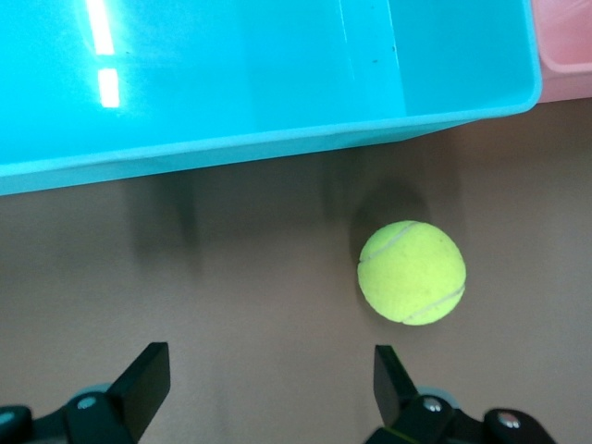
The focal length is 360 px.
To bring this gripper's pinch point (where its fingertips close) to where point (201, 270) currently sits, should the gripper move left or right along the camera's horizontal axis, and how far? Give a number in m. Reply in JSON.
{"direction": "left", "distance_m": 0.052}

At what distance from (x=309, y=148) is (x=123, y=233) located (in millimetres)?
127

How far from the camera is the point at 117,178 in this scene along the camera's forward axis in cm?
22.0

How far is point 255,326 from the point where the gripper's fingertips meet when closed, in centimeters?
8.0

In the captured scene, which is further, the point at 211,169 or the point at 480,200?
the point at 480,200

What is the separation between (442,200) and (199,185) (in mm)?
181

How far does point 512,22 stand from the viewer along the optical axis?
0.173 metres

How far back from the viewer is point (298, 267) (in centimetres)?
24.8

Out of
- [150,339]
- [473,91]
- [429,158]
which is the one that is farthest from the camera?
[429,158]

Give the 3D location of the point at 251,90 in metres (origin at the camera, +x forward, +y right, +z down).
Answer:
(0.242, -0.032, -0.090)

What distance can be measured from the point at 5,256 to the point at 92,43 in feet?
0.457

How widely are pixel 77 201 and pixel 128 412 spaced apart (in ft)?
0.491

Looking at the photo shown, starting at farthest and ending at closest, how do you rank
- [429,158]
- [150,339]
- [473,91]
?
[429,158] > [150,339] > [473,91]

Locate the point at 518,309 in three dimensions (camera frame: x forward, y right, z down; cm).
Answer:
(29.1, 18.0, 7.0)

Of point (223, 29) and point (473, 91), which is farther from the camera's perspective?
point (223, 29)

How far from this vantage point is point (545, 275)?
0.977 ft

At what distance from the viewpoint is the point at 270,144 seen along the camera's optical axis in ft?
0.492

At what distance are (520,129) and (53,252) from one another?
0.354 m

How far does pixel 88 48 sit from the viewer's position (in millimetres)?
219

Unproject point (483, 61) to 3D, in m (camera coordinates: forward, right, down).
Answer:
(0.193, 0.101, -0.088)

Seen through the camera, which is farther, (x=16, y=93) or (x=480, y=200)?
(x=480, y=200)

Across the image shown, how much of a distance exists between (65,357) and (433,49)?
0.299m

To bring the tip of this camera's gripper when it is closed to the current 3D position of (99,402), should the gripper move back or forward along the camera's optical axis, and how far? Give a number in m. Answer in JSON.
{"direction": "back", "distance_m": 0.057}

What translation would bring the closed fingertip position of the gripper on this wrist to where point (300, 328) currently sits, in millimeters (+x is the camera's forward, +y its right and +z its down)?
(84, 12, 13)

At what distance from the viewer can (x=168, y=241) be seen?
22.9 centimetres

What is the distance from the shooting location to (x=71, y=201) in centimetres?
21.6

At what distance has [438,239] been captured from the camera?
0.220 metres
